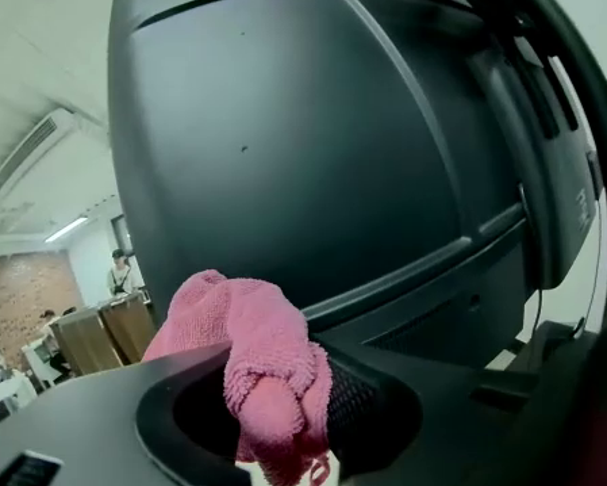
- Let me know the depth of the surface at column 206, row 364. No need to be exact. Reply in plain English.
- Looking through the camera, the surface at column 206, row 364 is about 7 cm away.
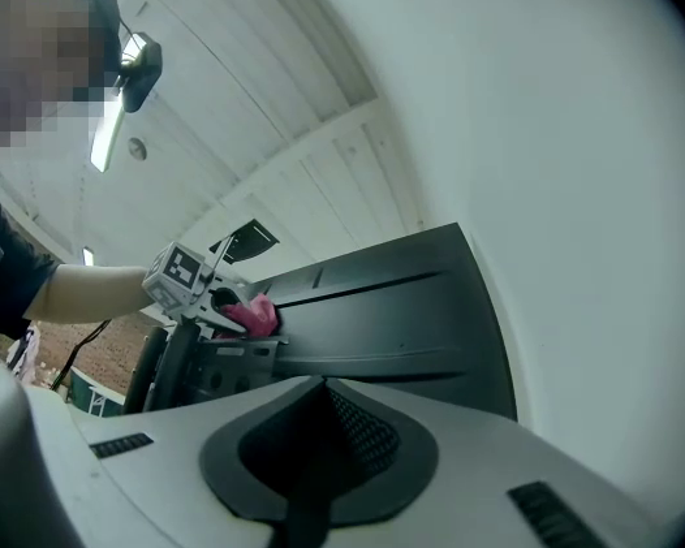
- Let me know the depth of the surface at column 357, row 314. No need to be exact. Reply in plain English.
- Looking through the camera, the surface at column 357, row 314 is about 29 cm away.
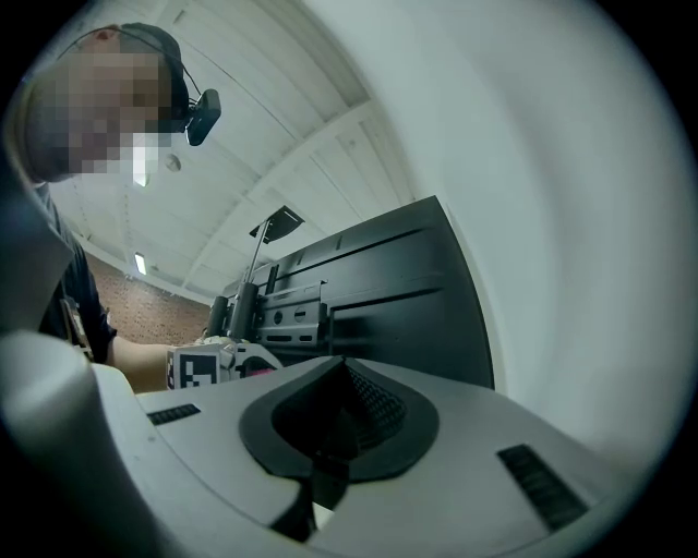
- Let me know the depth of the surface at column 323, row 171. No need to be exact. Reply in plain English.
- Looking through the camera, the surface at column 323, row 171 is about 145 cm away.
